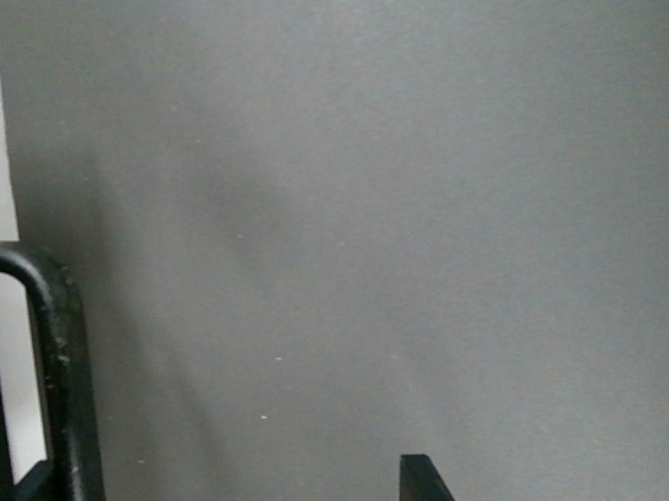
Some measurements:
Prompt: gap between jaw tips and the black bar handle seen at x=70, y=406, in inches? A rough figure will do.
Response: Approximately 2 in

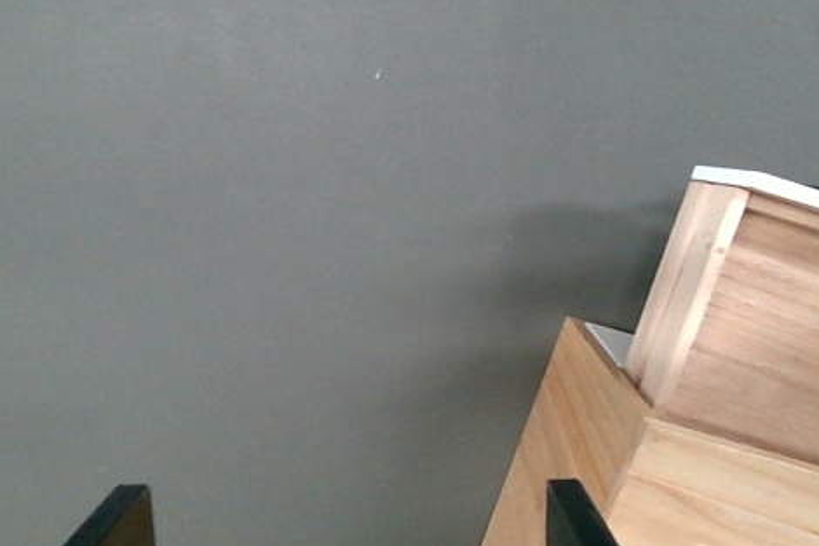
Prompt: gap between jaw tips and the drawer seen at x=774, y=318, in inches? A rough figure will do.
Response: Approximately 15 in

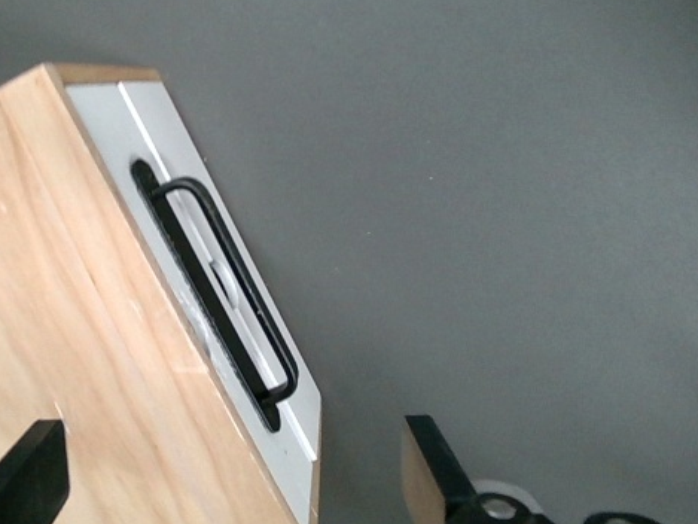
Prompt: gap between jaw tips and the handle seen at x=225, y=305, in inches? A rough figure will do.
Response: Approximately 10 in

